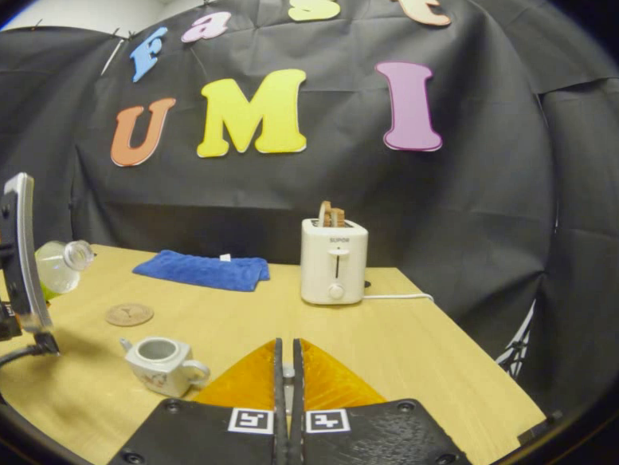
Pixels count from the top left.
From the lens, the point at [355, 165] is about 0.694 m away.
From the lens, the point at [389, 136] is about 0.647 m away.
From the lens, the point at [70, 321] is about 0.283 m away.
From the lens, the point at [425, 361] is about 0.288 m away.
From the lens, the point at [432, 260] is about 0.704 m away.
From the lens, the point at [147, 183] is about 0.853 m away.
